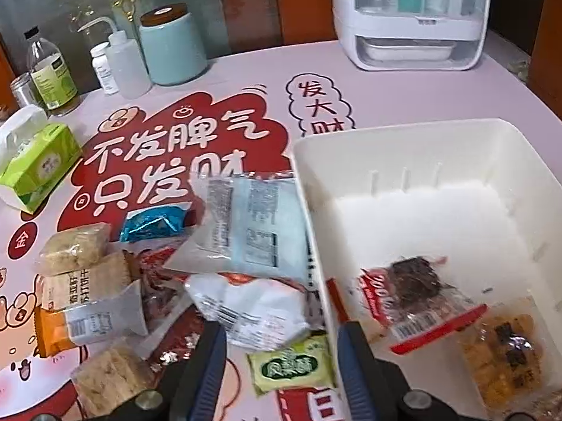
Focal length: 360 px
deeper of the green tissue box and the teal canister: teal canister
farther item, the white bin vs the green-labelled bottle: green-labelled bottle
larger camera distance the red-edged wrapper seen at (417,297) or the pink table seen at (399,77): pink table
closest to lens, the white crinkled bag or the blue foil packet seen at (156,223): white crinkled bag
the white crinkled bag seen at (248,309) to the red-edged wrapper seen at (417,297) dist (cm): 13.6
